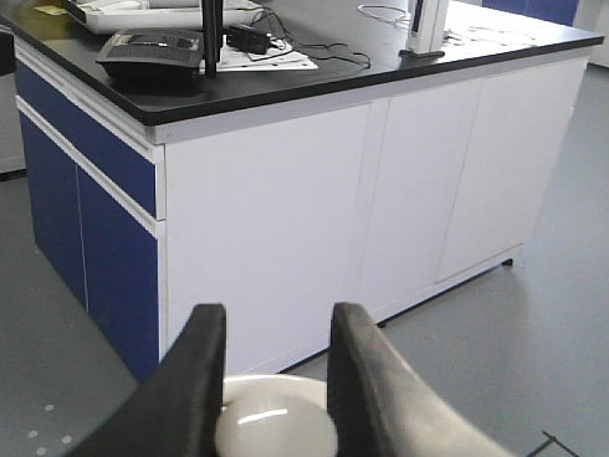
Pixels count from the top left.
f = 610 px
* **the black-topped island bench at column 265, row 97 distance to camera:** 1.106 meters
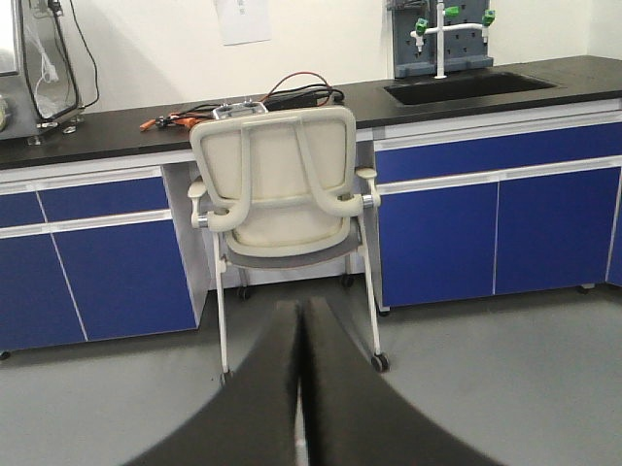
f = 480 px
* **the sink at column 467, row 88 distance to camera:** 1.827 meters
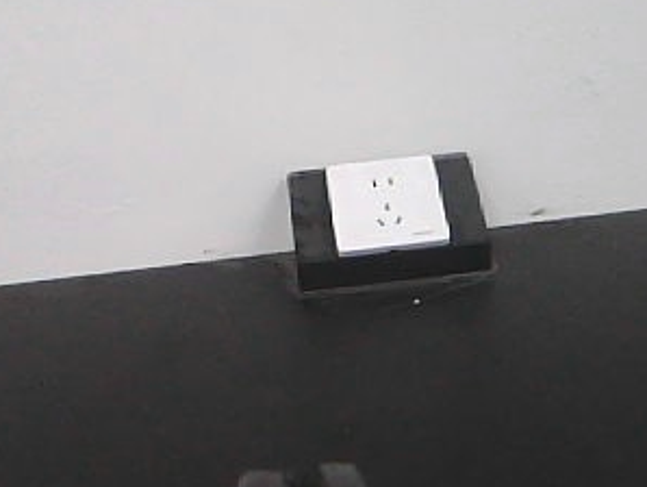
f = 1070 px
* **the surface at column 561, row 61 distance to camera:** 0.835 meters
